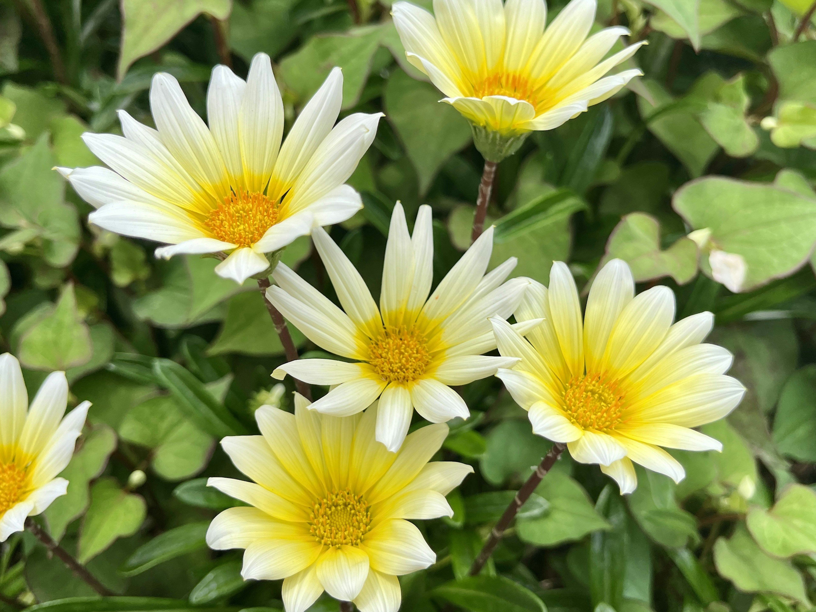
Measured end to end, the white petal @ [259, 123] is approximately 1.2 in.
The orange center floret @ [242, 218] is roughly 0.7 in across.
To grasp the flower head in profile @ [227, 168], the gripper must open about 2.5 in.
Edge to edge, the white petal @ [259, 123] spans 0.4 in.
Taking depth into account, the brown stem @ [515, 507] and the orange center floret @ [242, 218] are 3.7 in apart.
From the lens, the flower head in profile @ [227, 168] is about 7.4 in away.
